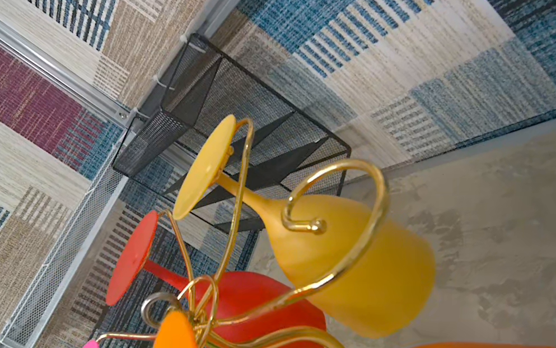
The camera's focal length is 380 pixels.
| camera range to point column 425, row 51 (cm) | 52.6 |
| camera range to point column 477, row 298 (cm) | 45.2 |
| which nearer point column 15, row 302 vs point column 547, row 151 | point column 547, row 151 |
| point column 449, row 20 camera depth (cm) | 48.8 |
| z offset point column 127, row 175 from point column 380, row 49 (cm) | 17.2 |
